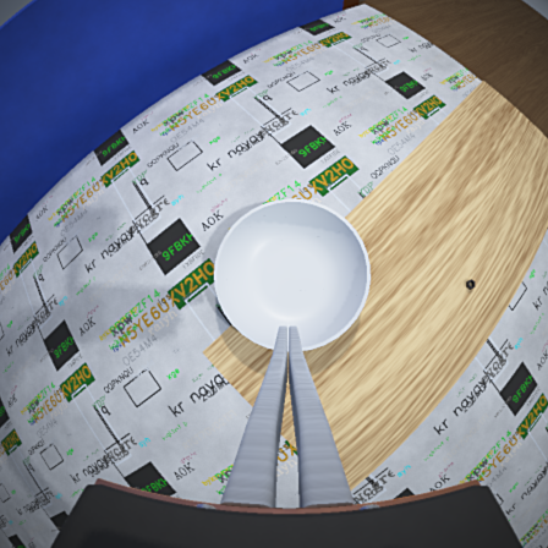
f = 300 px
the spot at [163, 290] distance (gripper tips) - 7.4 inches.
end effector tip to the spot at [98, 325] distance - 9.7 inches.
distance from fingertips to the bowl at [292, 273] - 5.5 inches.
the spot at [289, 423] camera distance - 10.0 inches.
